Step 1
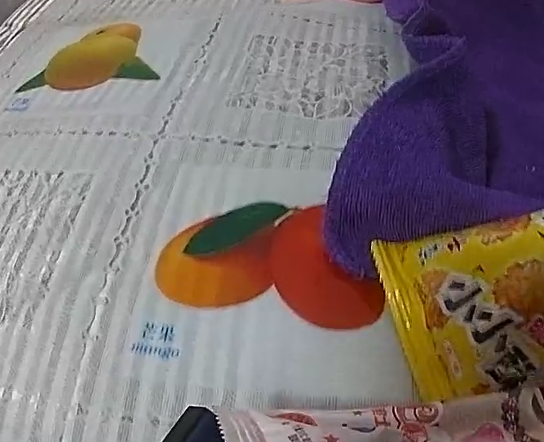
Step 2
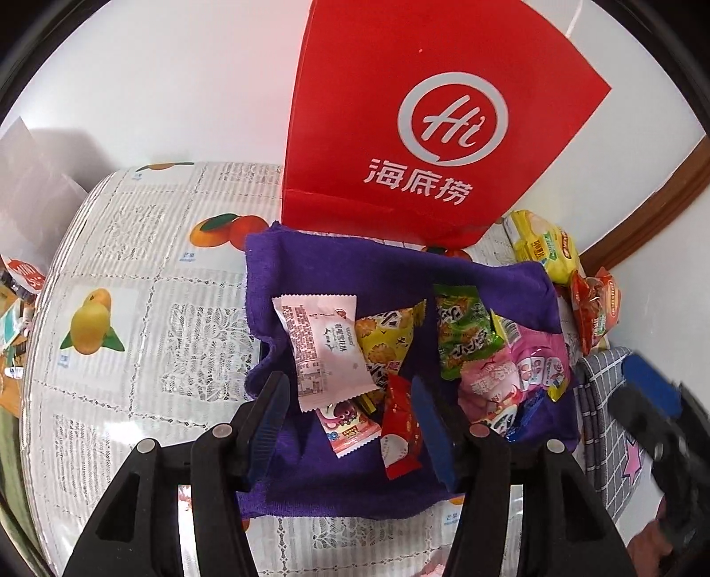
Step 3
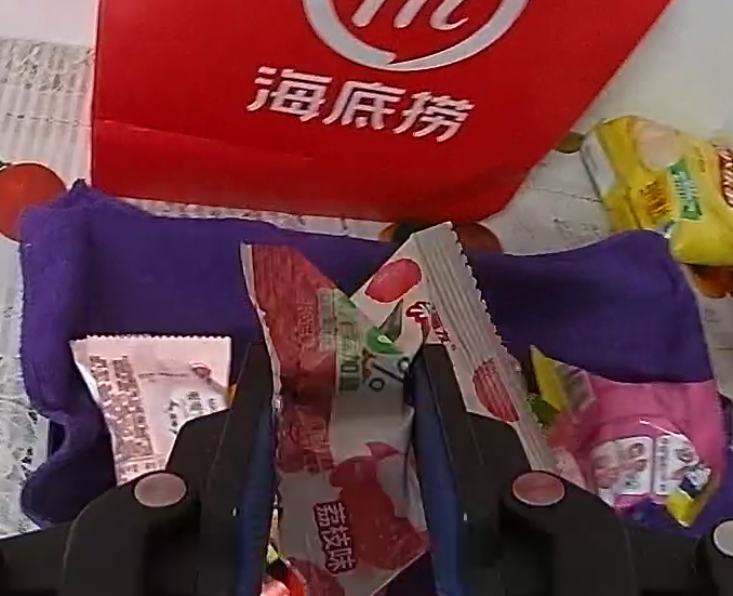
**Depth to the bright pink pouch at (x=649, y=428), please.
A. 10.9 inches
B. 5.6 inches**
A

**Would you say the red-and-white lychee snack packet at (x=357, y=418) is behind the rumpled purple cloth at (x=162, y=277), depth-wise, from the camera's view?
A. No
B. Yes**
A

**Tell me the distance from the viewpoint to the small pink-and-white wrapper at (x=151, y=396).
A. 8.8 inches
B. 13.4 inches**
A

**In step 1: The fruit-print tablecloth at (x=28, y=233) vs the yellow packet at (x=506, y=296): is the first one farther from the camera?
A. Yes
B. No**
A

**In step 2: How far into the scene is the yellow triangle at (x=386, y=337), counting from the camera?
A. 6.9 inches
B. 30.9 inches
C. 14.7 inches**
A

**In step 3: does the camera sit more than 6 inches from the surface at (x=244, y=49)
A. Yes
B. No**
A

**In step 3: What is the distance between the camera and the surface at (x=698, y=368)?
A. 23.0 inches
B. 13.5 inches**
B

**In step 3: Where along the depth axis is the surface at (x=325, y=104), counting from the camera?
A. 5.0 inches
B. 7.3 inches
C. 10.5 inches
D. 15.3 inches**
C

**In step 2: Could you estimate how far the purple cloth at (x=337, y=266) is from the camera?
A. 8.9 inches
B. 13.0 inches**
A

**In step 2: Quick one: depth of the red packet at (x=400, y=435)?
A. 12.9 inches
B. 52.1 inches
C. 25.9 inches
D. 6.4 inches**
D

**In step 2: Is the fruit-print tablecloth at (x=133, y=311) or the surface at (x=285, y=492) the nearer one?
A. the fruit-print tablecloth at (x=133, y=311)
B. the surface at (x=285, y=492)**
B

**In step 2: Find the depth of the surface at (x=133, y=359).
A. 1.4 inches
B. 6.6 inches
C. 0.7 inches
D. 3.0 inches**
B

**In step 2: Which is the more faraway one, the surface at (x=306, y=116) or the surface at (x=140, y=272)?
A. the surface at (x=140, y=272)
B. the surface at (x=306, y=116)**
A

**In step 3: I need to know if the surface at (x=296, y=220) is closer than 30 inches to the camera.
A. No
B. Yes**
B

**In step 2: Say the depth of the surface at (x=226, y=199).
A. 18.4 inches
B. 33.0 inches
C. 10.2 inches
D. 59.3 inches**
C

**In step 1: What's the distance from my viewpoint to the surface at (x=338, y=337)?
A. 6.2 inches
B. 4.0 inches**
A

